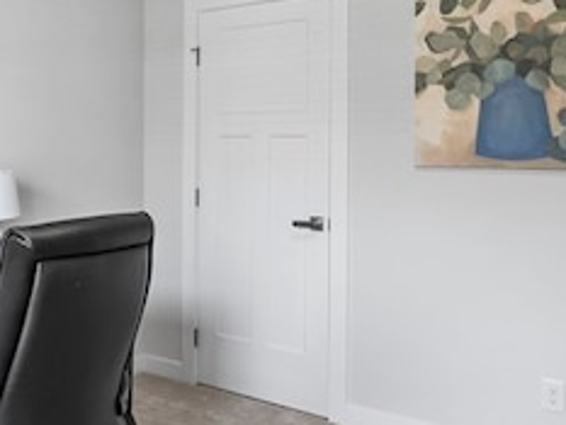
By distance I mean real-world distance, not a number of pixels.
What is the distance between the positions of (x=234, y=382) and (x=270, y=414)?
0.33m

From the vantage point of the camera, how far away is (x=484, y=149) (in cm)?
282

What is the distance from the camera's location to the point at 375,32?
3.03m

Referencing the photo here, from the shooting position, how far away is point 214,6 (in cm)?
342

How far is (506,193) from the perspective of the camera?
2831 millimetres

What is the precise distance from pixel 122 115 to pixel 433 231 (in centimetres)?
174

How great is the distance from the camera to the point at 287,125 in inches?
129

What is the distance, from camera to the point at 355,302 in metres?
3.18

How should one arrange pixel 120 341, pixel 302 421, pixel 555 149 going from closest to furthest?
pixel 120 341
pixel 555 149
pixel 302 421

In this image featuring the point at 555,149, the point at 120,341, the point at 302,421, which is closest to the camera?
the point at 120,341

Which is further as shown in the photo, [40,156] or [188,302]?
[188,302]

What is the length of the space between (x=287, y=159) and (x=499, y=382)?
1.35m

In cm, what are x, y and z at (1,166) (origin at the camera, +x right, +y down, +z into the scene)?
(-127, -21, 278)

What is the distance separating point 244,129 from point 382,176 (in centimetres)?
78

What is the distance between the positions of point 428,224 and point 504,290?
1.29 feet

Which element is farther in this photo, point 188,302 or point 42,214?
point 188,302

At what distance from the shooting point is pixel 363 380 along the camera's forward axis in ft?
10.4

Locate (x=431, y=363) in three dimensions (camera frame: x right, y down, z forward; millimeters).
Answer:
(617, 644, 3028)

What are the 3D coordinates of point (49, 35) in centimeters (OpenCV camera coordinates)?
(-114, -86, 299)

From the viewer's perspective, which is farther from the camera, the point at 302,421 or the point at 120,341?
the point at 302,421

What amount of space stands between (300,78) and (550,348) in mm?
1585

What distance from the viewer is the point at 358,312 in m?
3.17

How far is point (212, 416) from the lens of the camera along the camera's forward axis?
3207mm
